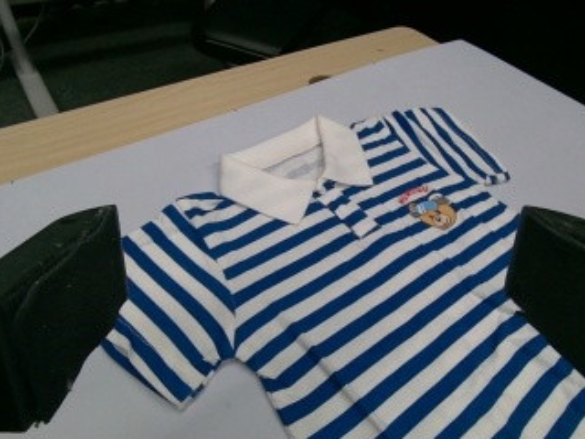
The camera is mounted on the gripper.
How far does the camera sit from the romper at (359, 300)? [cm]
26.7 centimeters
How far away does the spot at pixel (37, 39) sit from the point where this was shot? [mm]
1571 millimeters
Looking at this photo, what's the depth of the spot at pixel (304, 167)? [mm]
344 millimeters
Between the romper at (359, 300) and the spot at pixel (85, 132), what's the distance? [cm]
29.7 centimeters
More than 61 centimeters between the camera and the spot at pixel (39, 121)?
no
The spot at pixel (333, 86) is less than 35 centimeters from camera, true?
no
